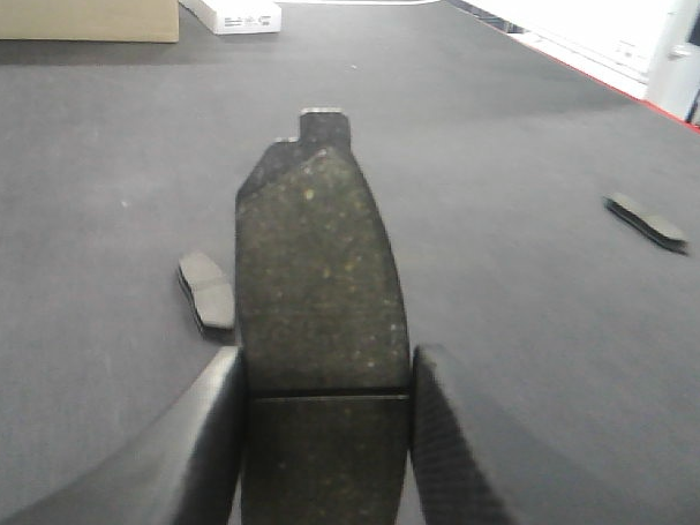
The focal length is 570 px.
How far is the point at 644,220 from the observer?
0.662m

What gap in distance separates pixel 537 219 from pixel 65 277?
499mm

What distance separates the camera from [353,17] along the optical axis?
1.335 meters

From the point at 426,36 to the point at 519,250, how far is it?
2.707ft

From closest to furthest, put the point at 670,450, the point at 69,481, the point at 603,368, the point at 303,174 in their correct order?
the point at 303,174 → the point at 69,481 → the point at 670,450 → the point at 603,368

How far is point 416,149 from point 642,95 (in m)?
0.562

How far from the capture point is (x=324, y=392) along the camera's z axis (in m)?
0.137

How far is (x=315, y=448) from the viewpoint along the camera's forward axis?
140 mm

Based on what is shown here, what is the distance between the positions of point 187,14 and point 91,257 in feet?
2.843

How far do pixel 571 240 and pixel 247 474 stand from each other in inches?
22.33

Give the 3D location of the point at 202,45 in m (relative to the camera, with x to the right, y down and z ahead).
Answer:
(-0.275, -0.404, 1.041)

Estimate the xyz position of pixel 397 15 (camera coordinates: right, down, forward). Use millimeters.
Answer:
(117, -614, 1401)

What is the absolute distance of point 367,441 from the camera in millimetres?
139

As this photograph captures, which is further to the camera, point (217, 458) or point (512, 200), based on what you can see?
point (512, 200)

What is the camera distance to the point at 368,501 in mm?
141

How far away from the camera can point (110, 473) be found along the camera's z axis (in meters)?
0.073

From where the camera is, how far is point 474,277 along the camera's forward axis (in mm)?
559

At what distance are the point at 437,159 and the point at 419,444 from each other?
2.231ft

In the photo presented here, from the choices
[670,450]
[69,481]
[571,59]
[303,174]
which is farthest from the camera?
[571,59]

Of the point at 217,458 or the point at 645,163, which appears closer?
the point at 217,458

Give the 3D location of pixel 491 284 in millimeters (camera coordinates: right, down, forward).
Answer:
(136, 21, 554)

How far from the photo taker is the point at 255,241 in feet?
0.460

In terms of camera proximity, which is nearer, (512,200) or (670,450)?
(670,450)
